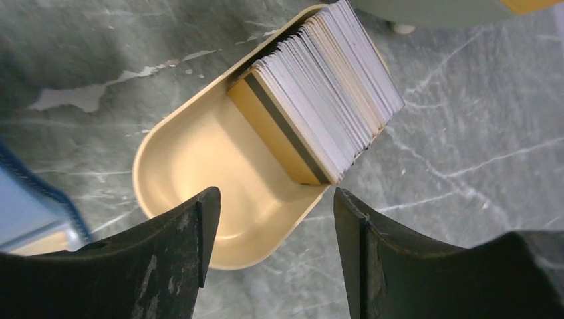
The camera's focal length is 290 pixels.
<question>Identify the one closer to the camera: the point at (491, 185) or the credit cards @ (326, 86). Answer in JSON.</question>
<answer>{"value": "credit cards @ (326, 86)"}</answer>
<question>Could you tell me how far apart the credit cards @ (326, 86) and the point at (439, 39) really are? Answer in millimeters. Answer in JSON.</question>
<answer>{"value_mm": 208}</answer>
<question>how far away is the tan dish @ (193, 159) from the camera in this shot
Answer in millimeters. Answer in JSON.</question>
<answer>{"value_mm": 199}</answer>
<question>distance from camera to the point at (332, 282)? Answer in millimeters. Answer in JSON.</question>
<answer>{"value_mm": 252}</answer>
